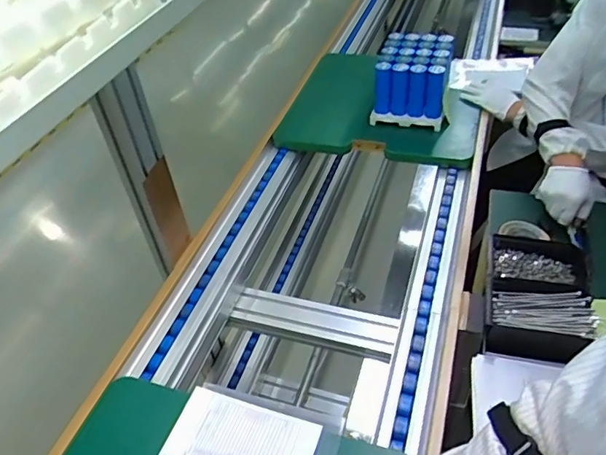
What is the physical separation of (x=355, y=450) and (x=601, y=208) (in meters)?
0.709

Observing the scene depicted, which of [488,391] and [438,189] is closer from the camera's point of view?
[488,391]

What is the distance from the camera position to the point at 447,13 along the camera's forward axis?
2.634 metres

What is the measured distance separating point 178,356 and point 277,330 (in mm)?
218

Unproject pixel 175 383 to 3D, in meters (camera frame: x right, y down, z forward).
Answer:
(-0.273, 0.332, 1.101)

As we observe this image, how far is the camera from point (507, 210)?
1.148m

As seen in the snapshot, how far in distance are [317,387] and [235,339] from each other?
0.837 feet

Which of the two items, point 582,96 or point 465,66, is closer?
point 582,96

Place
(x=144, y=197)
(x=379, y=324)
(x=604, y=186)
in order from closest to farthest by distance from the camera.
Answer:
(x=144, y=197) → (x=379, y=324) → (x=604, y=186)

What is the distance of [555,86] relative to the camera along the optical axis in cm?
105.4

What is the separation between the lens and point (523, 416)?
468mm

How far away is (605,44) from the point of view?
3.151 feet

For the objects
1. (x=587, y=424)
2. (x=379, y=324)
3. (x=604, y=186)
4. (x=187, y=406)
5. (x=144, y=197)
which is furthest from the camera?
(x=604, y=186)

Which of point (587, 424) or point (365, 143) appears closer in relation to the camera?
point (587, 424)

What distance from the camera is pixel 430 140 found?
4.096 feet

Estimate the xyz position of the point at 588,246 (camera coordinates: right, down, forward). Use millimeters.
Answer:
(561, 36, 1012)

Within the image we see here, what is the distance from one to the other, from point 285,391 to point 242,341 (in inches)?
7.27

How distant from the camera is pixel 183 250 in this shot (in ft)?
3.410

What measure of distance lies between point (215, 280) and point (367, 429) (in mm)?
811

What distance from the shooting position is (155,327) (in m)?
1.090

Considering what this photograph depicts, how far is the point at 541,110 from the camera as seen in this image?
1093 millimetres

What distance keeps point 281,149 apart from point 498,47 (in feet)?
2.390

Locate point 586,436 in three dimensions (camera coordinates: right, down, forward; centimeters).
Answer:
(22.1, 16.3, 40.2)
